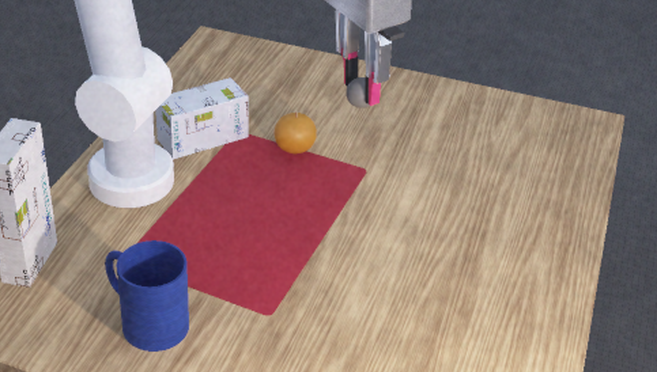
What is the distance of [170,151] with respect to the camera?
139.5cm

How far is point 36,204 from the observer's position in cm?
115.0

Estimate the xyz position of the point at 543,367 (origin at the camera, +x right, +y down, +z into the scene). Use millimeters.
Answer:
(244, 207, 1136)

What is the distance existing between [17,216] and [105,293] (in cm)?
15.1

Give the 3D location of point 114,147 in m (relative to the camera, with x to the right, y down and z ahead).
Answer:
(-0.286, -0.052, 1.271)

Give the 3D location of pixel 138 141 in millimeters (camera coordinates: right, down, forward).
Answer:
(-255, -59, 1270)

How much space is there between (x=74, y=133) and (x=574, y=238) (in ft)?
5.121

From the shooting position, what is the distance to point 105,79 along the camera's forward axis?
3.925ft

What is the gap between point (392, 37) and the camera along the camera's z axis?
1006 millimetres

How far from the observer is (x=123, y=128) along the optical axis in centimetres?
122.4

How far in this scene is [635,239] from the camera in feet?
7.566

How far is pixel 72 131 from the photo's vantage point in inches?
98.74

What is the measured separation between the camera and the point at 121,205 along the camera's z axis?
4.260 feet

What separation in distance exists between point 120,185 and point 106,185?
19 mm

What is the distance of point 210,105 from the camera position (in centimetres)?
138.0
